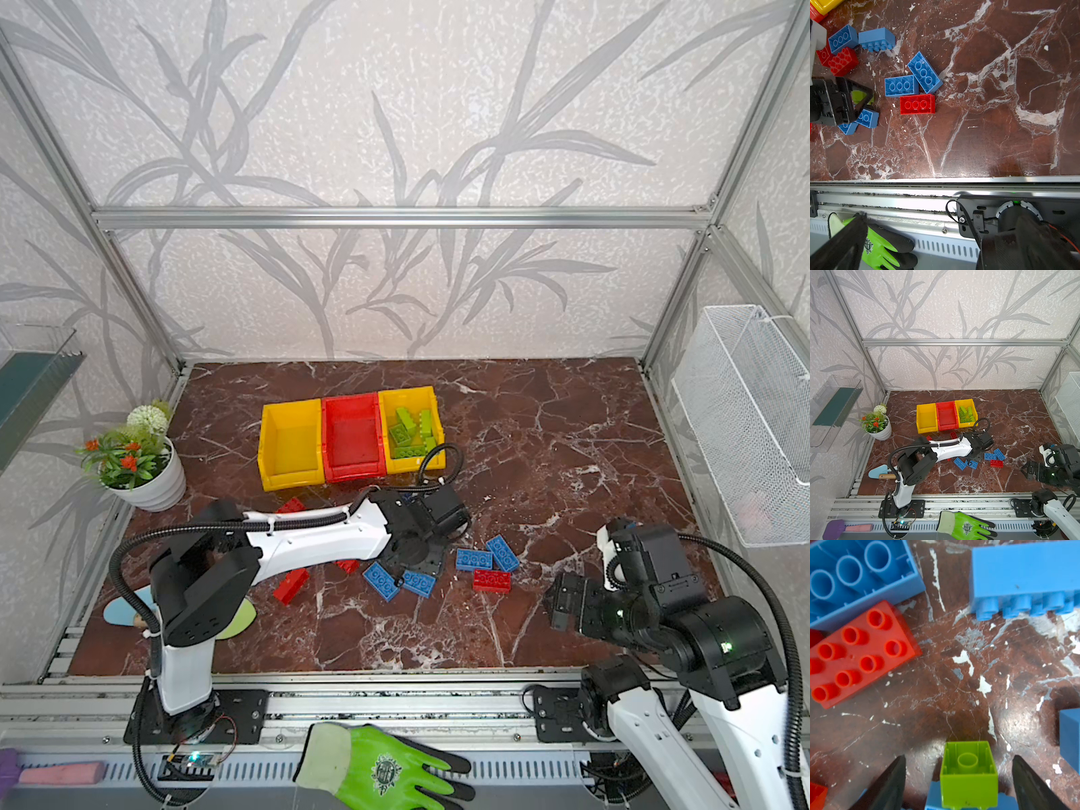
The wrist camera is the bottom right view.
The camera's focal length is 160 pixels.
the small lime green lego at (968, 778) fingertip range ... 1 centimetre
